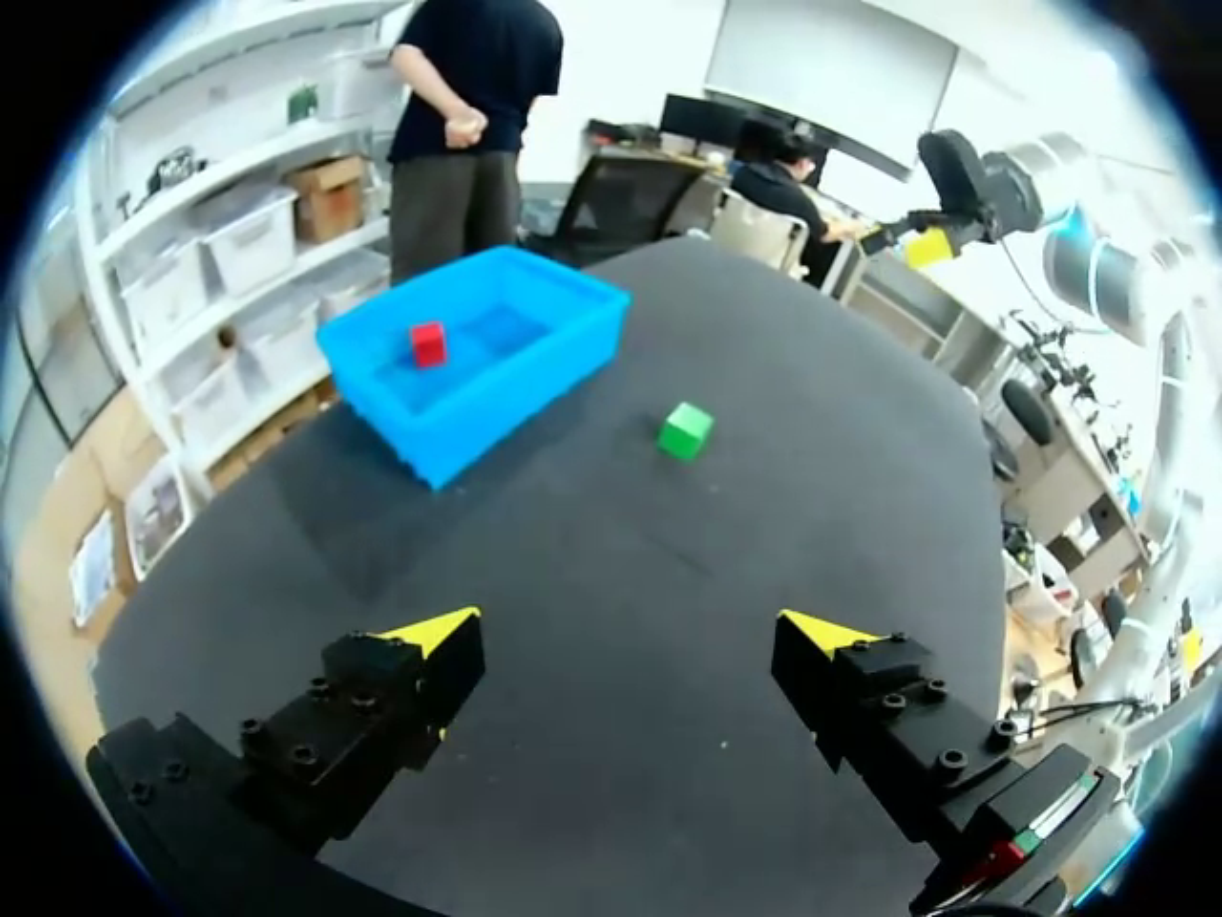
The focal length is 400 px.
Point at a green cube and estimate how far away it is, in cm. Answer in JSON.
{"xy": [686, 430], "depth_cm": 30.3}
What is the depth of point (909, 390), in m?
0.520
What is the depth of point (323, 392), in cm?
114.8
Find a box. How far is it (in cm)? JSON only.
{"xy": [487, 409], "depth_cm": 26.0}
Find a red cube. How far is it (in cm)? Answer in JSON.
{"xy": [430, 344], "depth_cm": 31.4}
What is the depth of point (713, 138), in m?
2.122
